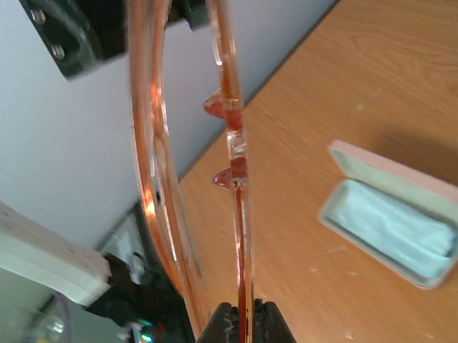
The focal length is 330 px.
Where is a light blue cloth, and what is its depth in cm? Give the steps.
Position in the image: (410, 237)
Edges: (342, 205), (449, 257)
Size in pixels = sqrt((449 - 342)^2 + (257 - 205)^2) = 119 px
True size: about 13.7 cm
Distance from the camera = focal length * true size / size in pixels = 330 * 13.7 / 119 = 38.0 cm
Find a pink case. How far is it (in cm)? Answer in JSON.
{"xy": [439, 199], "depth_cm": 29.9}
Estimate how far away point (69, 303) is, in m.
0.838
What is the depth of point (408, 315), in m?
0.339
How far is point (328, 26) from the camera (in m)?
0.588
